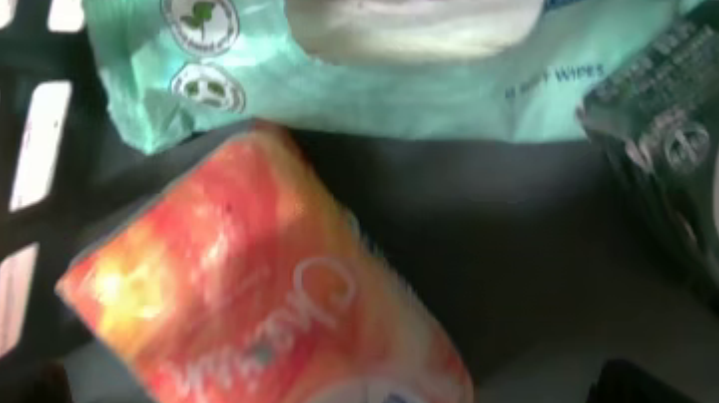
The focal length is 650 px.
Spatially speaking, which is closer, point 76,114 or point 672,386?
point 76,114

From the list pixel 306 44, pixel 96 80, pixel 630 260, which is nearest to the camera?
pixel 306 44

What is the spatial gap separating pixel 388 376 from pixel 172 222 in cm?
5.3

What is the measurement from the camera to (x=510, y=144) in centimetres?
14.5

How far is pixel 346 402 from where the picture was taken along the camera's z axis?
132mm

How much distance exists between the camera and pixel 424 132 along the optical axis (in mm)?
131

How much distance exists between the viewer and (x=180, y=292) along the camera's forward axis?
12.5 centimetres

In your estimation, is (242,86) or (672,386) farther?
(672,386)

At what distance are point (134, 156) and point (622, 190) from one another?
106 millimetres

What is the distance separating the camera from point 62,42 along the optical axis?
0.373ft

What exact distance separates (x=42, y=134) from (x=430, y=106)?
0.07m

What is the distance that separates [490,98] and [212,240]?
0.06m

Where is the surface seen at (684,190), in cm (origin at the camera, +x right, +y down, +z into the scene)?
(5.5, -0.2, 11.3)

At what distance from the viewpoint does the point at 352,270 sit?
0.422ft

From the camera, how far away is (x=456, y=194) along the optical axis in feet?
0.49

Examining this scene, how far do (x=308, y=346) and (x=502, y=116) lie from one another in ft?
0.19

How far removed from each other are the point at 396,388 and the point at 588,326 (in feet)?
0.17

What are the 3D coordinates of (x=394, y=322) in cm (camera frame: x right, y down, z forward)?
(0.7, 2.4, 13.2)

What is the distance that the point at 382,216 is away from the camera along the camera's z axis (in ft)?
0.49

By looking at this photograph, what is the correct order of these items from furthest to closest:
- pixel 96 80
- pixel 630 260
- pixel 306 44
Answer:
pixel 630 260 → pixel 96 80 → pixel 306 44

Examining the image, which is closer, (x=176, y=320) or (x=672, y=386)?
(x=176, y=320)

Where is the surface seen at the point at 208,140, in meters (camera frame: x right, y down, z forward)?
(-0.035, -0.014, 0.146)

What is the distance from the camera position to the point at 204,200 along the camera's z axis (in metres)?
0.12
